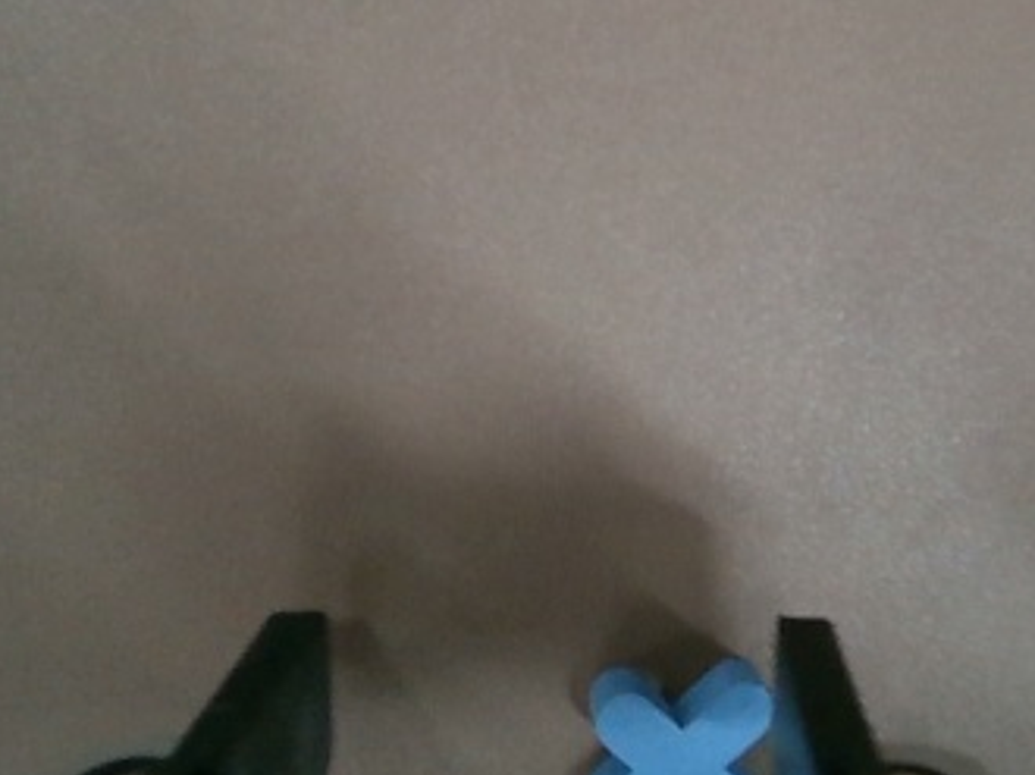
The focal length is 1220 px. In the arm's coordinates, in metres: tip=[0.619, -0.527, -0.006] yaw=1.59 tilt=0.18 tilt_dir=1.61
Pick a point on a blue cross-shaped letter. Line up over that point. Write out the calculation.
Blue cross-shaped letter: pixel (682, 760)
Where the gripper would land: (547, 714)
Gap right in the image ≈ 0.017 m
Gap up in the image ≈ -0.004 m
Image right, in the arm's axes = (cos(yaw), sin(yaw)) = (cos(1.59), sin(1.59)) = (-0.019, 1.000)
Image up, in the arm's axes = (-sin(yaw), cos(yaw)) = (-1.000, -0.019)
Move = gap right × image right + gap up × image up = 0.017 × (-0.019, 1.000) + (-0.004) × (-1.000, -0.019) = (0.004, 0.017) m
Goal = tip + move = (0.619, -0.527) + (0.004, 0.017) = (0.623, -0.510) m
Distance to move = √(0.004² + 0.017²) = 0.017 m
Already lined up (within 0.02 m)? 0.017 < 0.02, so yes
